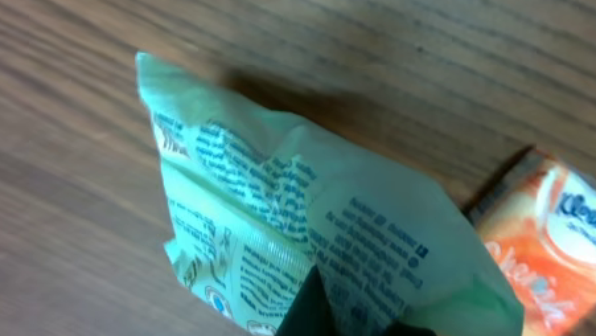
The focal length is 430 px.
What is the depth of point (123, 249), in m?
0.177
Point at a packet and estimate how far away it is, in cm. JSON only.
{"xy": [566, 241], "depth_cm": 15.2}
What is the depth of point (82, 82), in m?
0.165
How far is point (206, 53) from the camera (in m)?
0.162
